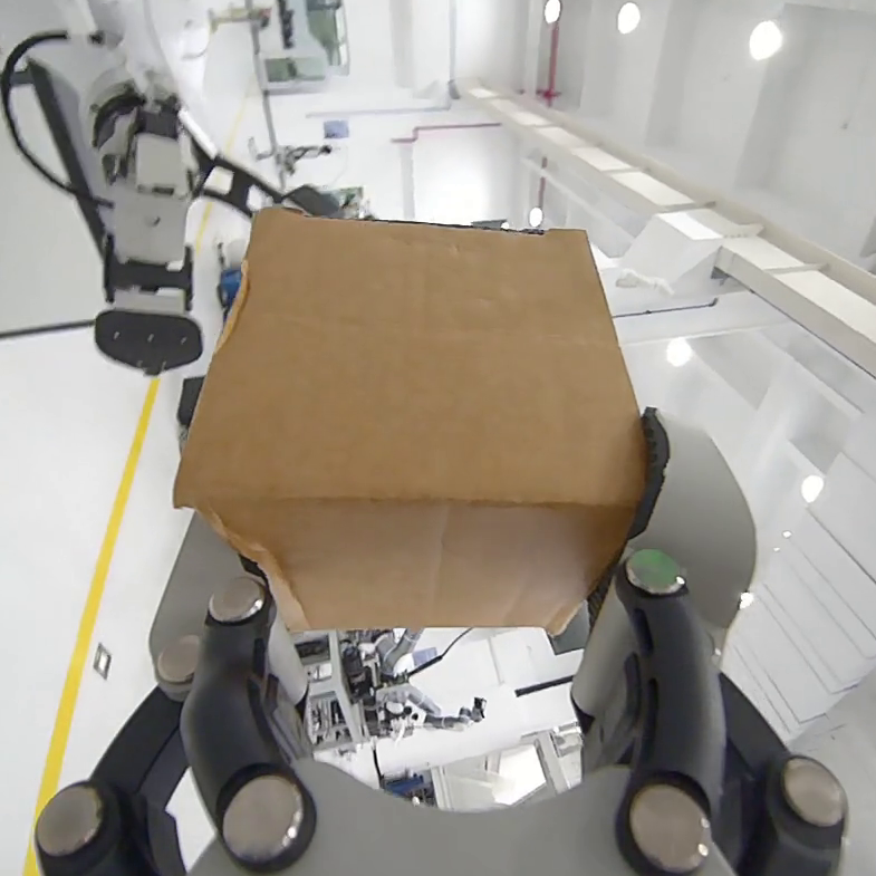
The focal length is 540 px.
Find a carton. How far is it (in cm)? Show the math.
Pixel: (408, 414)
Opposite edges: (196, 412), (640, 443)
Span in the image = √((640 − 196)² + (443 − 412)²) = 445 px
True span ≈ 7.8 cm
Depth = focal length × true span / span in the image = 540 × 7.8 / 445 = 9.5 cm
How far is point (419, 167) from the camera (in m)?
6.727
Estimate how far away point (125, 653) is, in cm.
235.9
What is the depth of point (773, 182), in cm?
417.9
